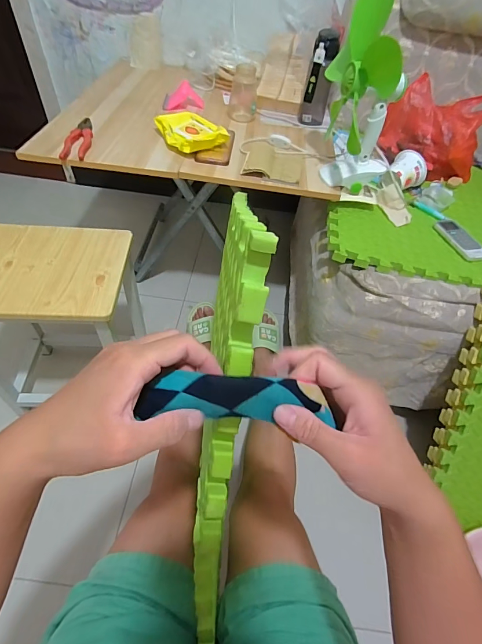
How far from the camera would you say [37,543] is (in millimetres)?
772

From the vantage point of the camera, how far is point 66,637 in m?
0.408

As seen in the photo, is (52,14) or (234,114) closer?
(234,114)

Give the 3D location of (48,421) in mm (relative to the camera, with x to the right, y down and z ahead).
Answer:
(-115, 59, 211)

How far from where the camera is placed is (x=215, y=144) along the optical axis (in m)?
0.803

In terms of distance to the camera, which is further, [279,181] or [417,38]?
[417,38]

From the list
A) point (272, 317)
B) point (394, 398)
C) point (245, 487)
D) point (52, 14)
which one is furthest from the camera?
point (52, 14)

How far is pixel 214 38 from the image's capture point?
1069 millimetres

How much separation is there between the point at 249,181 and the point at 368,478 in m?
0.679

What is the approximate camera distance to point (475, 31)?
2.936 ft

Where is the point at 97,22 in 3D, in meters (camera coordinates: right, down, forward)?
(-0.473, -0.980, 1.162)

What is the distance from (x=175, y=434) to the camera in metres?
0.216

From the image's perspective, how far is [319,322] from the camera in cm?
78.9

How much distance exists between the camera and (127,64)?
46.38 inches

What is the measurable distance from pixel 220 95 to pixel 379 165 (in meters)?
0.555

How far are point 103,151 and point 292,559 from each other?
876mm

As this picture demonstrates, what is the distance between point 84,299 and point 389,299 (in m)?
0.577

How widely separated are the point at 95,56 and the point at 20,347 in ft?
3.376

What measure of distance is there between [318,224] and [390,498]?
82.5cm

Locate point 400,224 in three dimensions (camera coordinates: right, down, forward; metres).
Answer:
(0.380, -0.231, 0.842)

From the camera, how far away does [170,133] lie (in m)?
0.828

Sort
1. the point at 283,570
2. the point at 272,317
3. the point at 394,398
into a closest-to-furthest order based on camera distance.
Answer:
the point at 283,570 < the point at 394,398 < the point at 272,317
